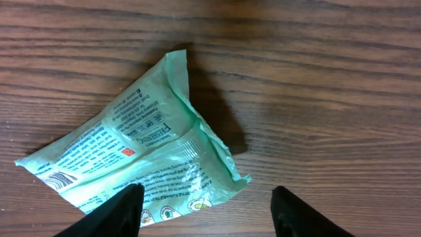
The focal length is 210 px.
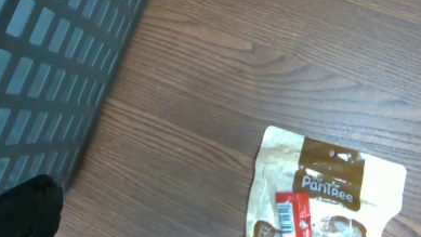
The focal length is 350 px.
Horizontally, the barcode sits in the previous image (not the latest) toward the left.
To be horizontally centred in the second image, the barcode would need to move left.
